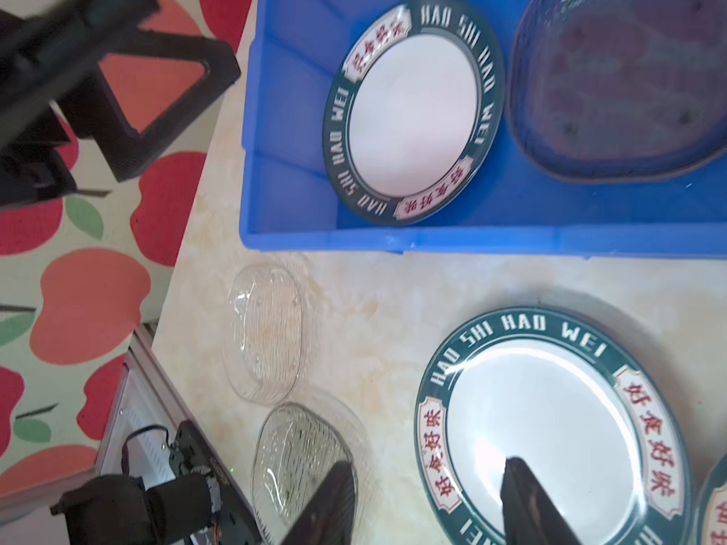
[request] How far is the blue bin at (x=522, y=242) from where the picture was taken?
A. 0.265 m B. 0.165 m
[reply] B
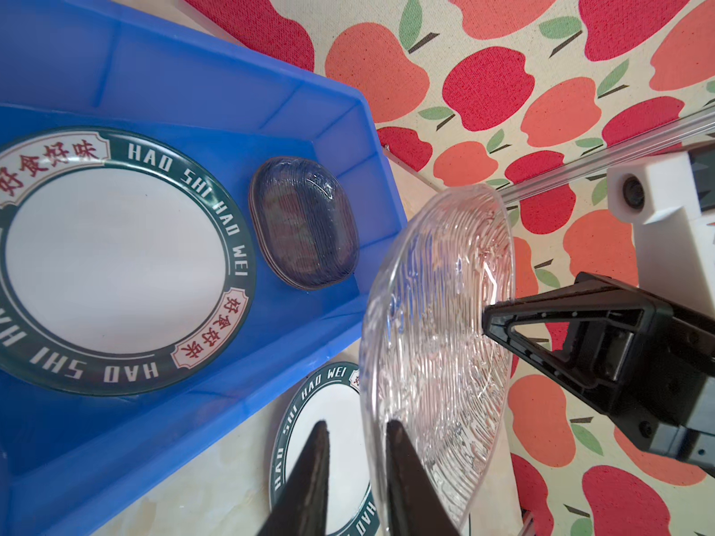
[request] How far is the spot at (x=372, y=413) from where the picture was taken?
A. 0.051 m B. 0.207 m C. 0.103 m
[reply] C
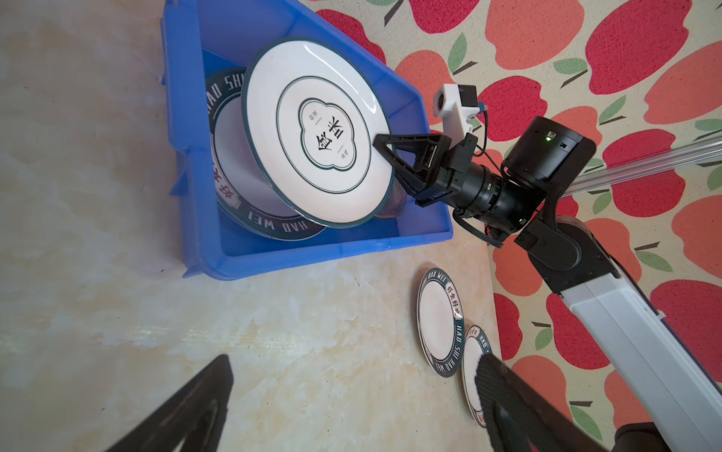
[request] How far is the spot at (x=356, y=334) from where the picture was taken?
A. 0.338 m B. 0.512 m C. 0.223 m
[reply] A
